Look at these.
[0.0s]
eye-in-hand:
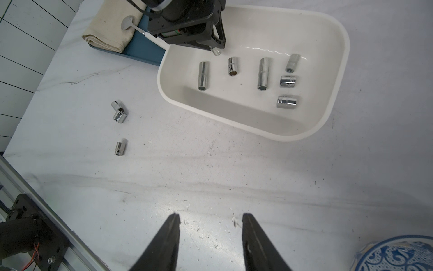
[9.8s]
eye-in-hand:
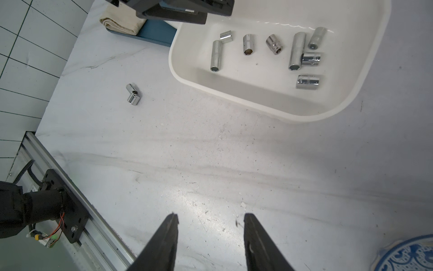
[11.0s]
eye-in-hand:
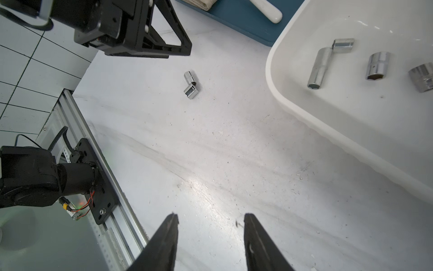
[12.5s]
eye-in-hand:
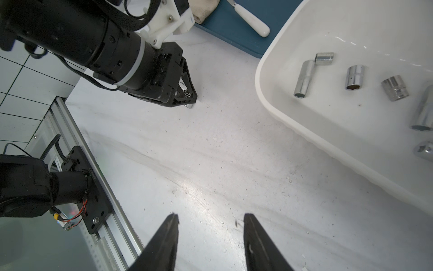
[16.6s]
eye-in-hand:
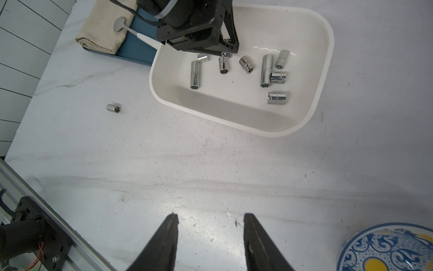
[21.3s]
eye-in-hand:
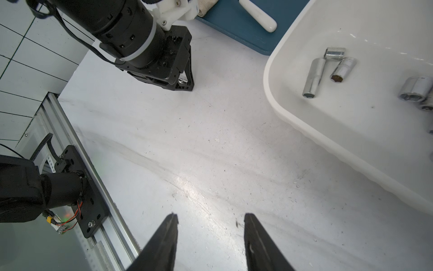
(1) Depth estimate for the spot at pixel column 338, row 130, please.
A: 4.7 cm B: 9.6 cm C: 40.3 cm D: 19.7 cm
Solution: D
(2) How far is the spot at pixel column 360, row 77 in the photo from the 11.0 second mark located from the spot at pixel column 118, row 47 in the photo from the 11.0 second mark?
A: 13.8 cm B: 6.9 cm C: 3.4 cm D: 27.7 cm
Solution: D
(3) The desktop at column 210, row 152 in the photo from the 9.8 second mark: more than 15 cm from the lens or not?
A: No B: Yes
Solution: B
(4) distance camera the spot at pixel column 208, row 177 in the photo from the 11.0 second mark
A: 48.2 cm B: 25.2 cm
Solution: B
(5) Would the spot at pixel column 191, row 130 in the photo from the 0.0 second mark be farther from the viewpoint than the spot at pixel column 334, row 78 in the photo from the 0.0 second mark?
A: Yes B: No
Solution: A
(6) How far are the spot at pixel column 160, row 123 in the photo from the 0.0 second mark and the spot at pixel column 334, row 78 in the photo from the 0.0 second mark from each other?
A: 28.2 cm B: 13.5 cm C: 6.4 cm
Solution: A
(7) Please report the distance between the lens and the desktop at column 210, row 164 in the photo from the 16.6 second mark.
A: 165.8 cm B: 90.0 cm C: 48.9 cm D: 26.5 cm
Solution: D
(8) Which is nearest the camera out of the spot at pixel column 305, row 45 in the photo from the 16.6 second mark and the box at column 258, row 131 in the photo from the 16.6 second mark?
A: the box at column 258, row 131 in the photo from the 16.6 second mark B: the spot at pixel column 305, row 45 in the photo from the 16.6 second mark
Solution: A
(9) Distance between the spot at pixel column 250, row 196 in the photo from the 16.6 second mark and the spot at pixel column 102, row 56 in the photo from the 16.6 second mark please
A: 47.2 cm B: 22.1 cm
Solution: A
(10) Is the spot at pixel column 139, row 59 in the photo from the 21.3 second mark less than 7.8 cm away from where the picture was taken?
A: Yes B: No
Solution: B
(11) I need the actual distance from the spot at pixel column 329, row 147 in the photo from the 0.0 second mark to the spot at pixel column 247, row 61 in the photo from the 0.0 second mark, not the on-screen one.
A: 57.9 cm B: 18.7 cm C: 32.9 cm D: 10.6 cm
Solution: B
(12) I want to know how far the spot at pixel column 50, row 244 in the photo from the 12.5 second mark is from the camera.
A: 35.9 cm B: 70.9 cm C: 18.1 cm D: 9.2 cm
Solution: A
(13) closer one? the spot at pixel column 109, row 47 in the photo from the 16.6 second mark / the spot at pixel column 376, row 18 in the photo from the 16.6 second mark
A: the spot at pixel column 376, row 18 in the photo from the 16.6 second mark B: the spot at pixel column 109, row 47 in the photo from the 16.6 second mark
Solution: A
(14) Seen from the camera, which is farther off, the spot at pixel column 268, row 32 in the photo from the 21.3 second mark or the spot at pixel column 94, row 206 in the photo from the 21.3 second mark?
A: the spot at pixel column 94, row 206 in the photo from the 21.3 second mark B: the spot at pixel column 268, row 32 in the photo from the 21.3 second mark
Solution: A
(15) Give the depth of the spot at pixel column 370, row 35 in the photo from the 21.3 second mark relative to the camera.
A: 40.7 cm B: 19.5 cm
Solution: B
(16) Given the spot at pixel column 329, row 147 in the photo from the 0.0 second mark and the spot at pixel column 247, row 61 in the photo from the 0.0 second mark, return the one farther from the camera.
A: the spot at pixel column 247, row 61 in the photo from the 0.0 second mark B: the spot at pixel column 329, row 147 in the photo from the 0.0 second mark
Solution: A
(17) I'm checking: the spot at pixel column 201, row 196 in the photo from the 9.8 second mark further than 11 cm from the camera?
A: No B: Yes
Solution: B
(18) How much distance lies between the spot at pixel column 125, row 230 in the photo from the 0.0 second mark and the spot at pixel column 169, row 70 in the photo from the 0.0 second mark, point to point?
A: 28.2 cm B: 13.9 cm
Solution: A
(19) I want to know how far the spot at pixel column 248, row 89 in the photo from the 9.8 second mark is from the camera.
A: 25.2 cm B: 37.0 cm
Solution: A
